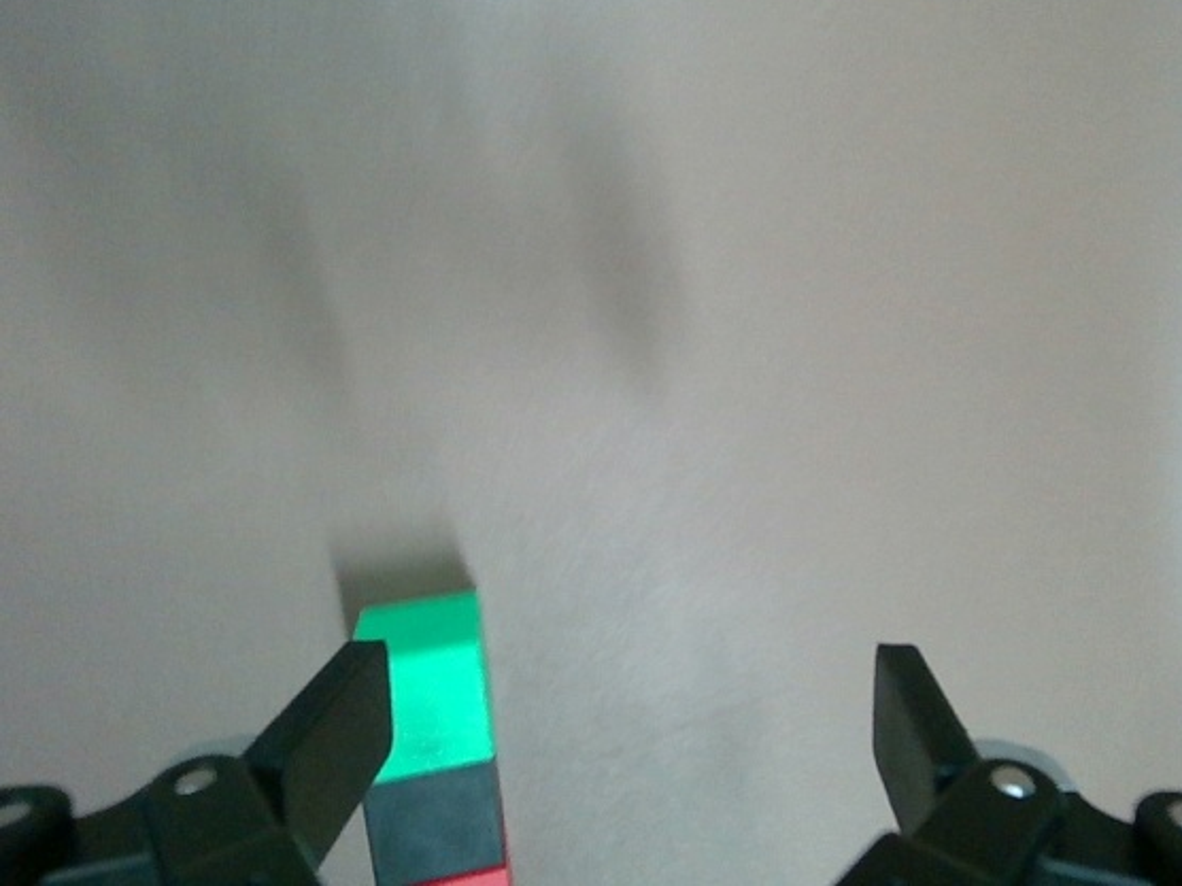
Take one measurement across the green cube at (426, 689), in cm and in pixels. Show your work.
True size ≈ 4.8 cm
Opposite edges: (414, 602), (439, 770)
Size in the image = √((439 − 414)² + (770 − 602)²) = 170 px
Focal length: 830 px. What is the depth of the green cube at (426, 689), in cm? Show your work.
Depth = focal length × true size / size in the image = 830 × 4.8 / 170 = 23.4 cm
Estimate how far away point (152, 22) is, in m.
0.220
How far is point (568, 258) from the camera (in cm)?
25.1
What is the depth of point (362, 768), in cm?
13.8
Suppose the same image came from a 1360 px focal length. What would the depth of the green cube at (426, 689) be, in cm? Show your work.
Depth = focal length × true size / size in the image = 1360 × 4.8 / 170 = 38.4 cm
